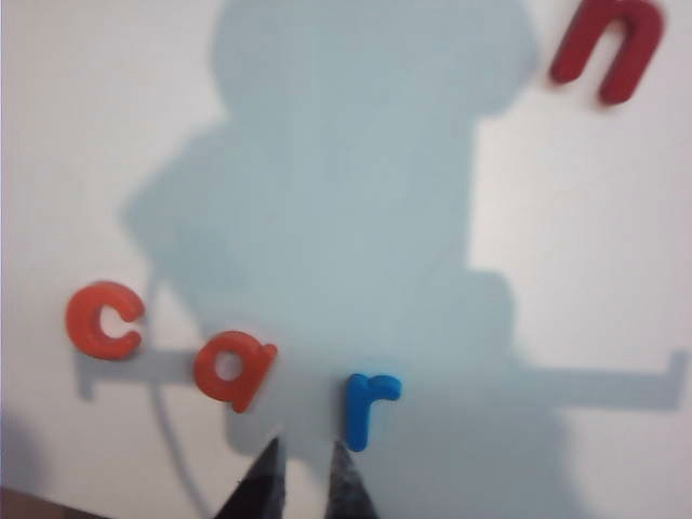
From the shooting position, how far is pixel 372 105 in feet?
0.431

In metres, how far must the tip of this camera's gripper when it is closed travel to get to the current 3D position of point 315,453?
0.067

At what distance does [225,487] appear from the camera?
16.4cm

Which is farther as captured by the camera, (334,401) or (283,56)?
(334,401)

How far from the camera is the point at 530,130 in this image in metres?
0.129

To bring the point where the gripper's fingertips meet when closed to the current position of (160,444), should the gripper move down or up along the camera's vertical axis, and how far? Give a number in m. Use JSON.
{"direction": "down", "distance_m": 0.024}

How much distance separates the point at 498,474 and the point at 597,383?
0.041 m

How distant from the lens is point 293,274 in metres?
0.145

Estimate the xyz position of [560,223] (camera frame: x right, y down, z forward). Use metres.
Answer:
(0.057, -0.009, 0.134)

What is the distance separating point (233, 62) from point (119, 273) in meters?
0.071

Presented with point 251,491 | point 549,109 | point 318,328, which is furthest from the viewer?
point 318,328

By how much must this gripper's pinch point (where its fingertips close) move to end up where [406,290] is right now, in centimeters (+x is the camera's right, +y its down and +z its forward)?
(2.5, -2.8, 4.7)

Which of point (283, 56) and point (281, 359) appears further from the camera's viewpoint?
point (281, 359)

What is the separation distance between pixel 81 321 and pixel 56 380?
26 mm

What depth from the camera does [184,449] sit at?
0.532 feet

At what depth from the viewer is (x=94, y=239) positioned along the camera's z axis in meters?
0.148

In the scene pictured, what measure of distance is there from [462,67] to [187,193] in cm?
8.3

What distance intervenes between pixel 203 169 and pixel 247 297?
3.9 centimetres

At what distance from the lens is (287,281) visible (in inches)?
5.73

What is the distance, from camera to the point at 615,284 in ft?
0.448

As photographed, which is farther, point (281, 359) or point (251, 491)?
point (281, 359)

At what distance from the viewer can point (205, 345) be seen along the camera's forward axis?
15.0cm

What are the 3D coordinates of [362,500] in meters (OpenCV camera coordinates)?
(0.002, 0.039, 0.079)

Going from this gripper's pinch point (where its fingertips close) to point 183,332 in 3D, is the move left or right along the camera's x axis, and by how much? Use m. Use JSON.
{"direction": "left", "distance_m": 0.043}

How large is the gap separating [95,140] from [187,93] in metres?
0.031

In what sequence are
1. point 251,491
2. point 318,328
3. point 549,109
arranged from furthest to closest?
point 318,328 > point 549,109 > point 251,491

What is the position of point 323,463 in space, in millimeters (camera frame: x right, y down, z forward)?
(-9, 66, 158)
